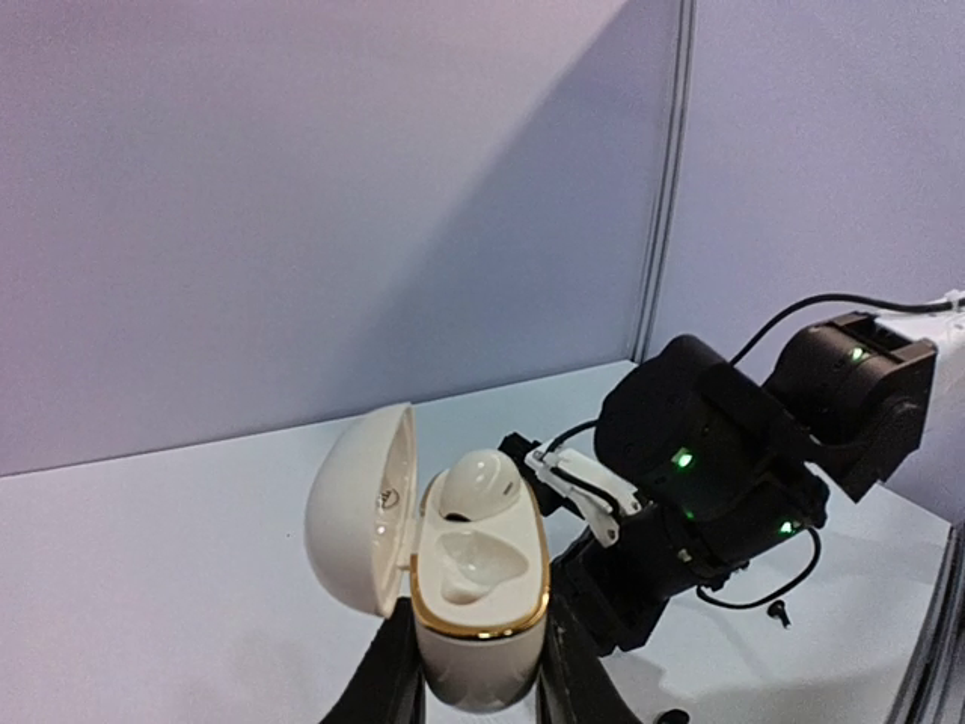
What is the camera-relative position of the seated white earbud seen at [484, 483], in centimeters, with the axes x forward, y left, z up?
(9.2, -0.1, -2.4)
